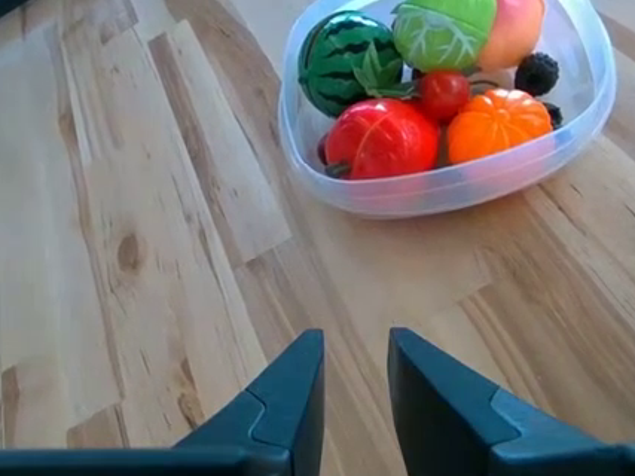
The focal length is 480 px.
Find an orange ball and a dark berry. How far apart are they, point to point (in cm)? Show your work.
Orange ball: at (501, 124), depth ≈ 25.4 cm
Dark berry: at (537, 70), depth ≈ 27.6 cm
Offset across the image ≈ 4.8 cm
Depth offset = 27.6 − 25.4 = 2.2 cm
Distance = √(offset across the image² + depth offset²) = √(4.8² + 2.2²) = 5.3 cm
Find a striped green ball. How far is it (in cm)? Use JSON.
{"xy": [350, 57], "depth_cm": 27.5}
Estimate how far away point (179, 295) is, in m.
0.31
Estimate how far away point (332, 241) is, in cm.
29.1
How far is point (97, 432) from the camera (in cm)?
28.5
